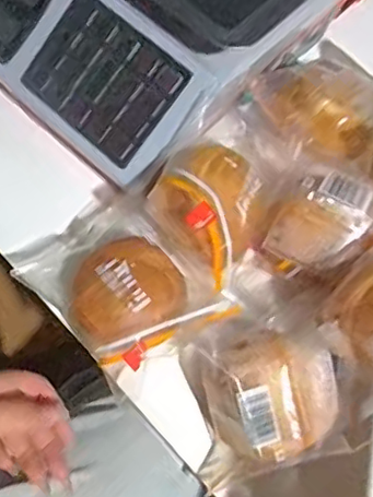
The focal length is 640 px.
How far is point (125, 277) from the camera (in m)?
0.412
